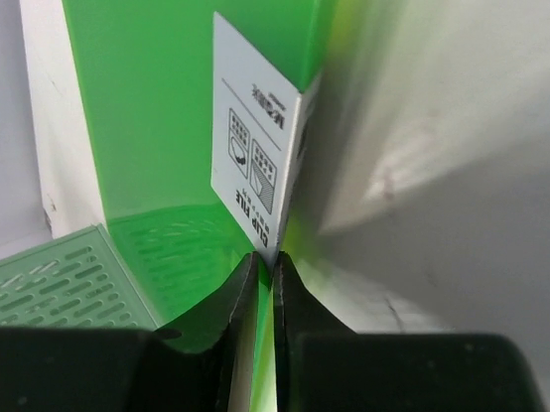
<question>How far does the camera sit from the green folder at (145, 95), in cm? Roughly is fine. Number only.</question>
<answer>21</answer>
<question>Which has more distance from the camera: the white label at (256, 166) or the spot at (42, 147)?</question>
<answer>spot at (42, 147)</answer>
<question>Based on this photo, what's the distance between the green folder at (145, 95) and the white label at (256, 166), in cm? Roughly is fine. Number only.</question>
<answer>11</answer>
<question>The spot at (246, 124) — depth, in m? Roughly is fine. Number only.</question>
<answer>0.13</answer>
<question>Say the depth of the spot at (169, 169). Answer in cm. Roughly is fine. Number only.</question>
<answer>22</answer>
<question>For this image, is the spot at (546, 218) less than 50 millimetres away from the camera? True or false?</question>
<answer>False.</answer>
